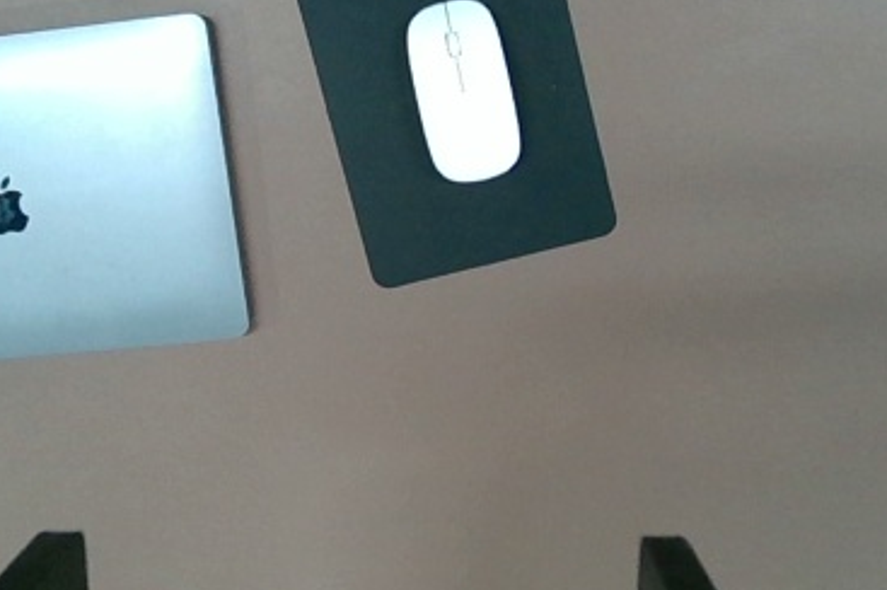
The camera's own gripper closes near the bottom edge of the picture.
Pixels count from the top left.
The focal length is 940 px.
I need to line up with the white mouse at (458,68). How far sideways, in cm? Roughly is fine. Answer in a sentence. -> Relative to the jaws, the side-to-side position of the white mouse at (458,68) is 3 cm to the right.
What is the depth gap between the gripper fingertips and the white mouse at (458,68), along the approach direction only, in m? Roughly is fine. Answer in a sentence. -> The forward distance from the fingertips along the gripper's pointing direction to the white mouse at (458,68) is 0.42 m.
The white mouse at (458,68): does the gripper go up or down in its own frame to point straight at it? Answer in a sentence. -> In the tool frame, pointing straight at the white mouse at (458,68) requires the gripper to move up.
